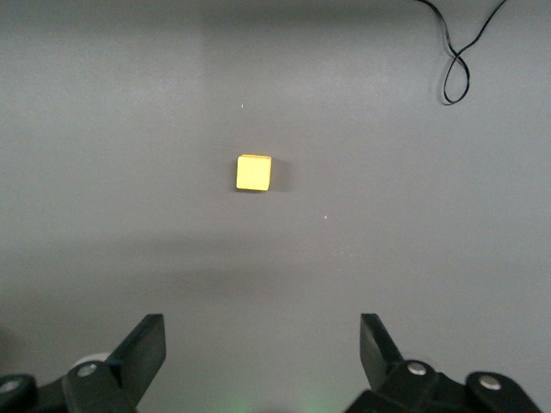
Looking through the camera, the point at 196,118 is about 55.5 cm away.
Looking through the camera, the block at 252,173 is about 53.0 cm away.
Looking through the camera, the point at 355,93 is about 54.0 cm away.
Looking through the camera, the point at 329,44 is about 52.6 cm away.
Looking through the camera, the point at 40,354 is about 65.7 cm away.
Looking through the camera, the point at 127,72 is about 54.1 cm away.
